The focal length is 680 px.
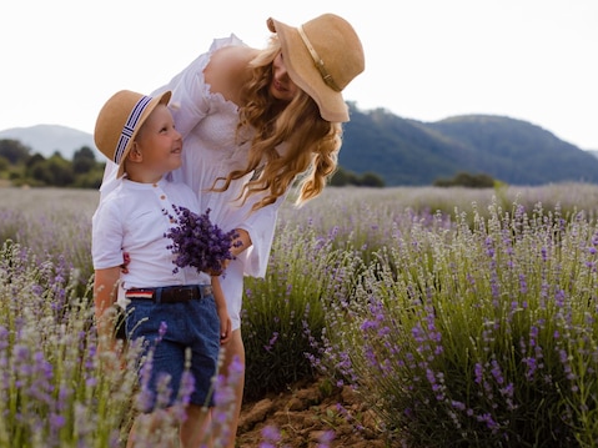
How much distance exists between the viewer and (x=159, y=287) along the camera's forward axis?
8.07 feet

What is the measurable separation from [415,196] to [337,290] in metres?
6.48

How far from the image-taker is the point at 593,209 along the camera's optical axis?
793cm

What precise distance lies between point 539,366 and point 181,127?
1646 millimetres

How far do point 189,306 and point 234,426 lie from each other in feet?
2.00

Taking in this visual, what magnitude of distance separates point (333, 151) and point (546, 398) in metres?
1.36

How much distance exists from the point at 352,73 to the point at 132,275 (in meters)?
1.21

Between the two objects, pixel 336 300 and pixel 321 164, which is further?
pixel 336 300

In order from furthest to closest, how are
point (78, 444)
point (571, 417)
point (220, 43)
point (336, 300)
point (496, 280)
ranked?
point (336, 300), point (220, 43), point (496, 280), point (571, 417), point (78, 444)

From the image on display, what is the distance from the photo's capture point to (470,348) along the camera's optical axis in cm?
251

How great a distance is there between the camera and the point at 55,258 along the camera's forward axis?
547cm

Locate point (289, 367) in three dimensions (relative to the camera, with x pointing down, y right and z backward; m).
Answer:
(0.82, -0.06, -3.90)

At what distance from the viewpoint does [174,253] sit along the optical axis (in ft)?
7.88

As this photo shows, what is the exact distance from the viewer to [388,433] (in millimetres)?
2882

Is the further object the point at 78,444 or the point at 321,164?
the point at 321,164

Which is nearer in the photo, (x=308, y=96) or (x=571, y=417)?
(x=571, y=417)

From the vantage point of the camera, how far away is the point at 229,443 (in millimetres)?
2645

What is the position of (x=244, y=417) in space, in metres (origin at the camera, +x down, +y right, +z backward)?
(1.02, -0.29, -3.61)

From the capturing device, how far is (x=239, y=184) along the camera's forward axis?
2915 mm

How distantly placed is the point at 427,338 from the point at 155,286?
101cm

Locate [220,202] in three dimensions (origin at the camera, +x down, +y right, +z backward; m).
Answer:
(-0.09, -0.34, -2.89)

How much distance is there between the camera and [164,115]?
2.60 m

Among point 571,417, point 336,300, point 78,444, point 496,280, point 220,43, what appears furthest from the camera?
point 336,300
